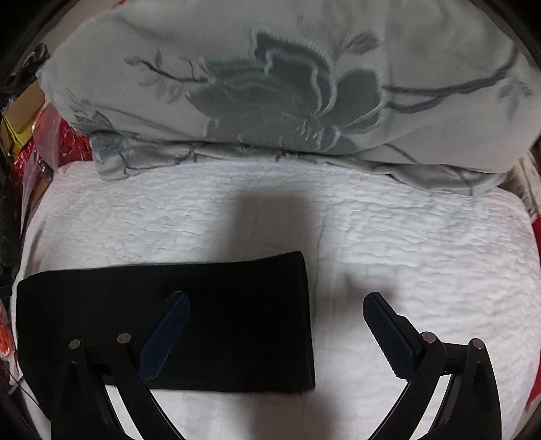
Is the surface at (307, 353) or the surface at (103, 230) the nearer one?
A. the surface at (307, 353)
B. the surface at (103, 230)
A
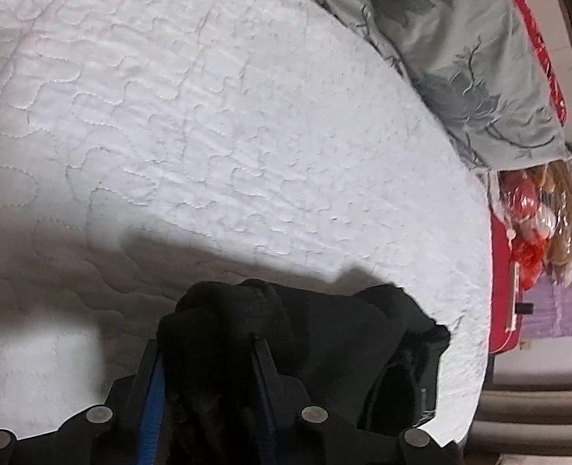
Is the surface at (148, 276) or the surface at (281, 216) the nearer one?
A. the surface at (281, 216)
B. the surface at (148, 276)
B
